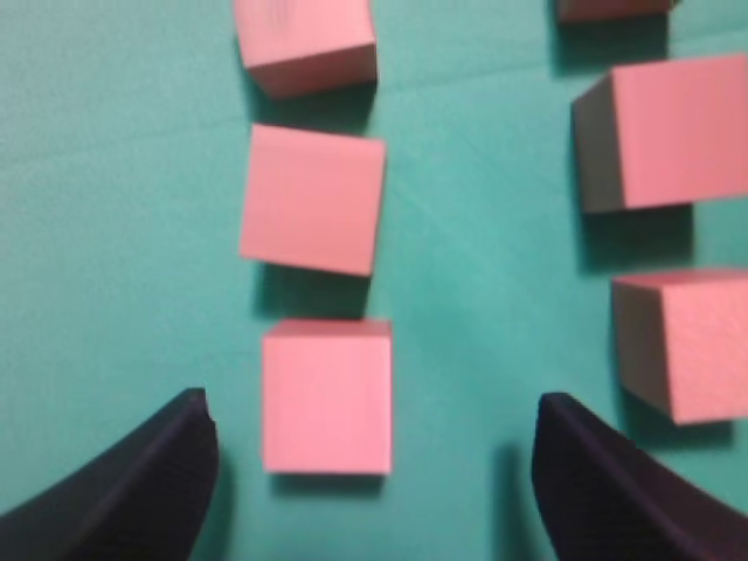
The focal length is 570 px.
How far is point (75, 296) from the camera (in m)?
0.160
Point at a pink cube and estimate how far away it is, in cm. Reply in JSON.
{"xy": [660, 127], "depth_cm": 12.7}
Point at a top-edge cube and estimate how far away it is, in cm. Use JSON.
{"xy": [302, 47], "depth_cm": 12.8}
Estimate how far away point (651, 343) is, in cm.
13.6
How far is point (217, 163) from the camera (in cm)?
15.8
